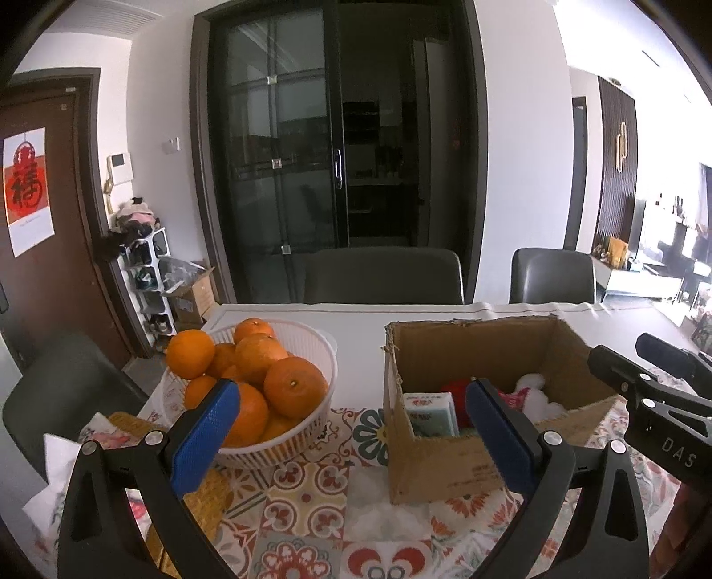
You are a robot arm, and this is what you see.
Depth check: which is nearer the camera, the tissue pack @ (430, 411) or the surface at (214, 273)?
the tissue pack @ (430, 411)
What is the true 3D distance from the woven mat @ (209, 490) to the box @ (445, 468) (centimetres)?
~23.3 cm
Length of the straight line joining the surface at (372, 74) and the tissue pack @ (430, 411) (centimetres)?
~160.9 cm
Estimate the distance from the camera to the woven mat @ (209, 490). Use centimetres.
~20.7 cm
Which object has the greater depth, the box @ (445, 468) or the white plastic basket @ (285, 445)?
the white plastic basket
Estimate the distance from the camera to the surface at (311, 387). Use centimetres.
~27.2 cm
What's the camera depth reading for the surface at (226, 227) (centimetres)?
~143.5 cm
